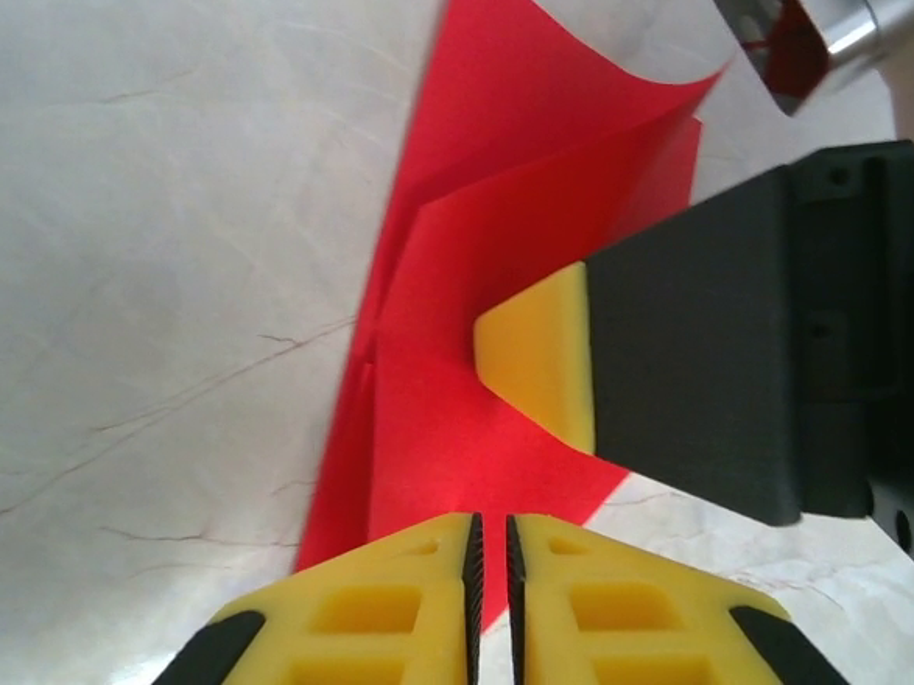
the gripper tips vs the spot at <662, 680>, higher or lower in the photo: Higher.
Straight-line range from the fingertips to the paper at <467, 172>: 3.4 in.
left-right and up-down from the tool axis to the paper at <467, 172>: Left: 0.2 in, up: 1.5 in.
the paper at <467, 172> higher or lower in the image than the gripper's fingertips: Higher.
